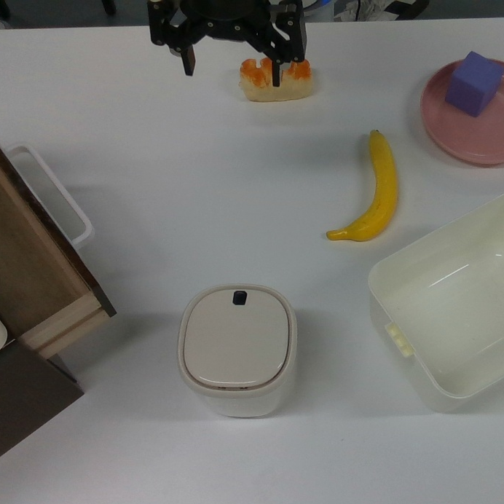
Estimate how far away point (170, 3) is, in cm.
60.5
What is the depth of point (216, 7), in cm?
56.0
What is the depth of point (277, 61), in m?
0.652
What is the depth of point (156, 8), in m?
0.600
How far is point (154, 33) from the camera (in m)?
0.632
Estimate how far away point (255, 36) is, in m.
0.618
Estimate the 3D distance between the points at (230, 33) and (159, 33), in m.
0.071
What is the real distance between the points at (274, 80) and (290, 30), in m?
0.079
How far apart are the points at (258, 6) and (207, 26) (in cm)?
5.5
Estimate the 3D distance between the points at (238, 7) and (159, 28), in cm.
10.5
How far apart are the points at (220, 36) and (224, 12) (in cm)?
6.6
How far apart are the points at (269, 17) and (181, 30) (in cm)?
10.3
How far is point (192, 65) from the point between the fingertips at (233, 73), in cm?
4.3
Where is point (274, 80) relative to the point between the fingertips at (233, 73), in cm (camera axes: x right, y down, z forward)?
4.6, 1.2, -1.3
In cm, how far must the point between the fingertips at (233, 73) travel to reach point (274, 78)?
4.9
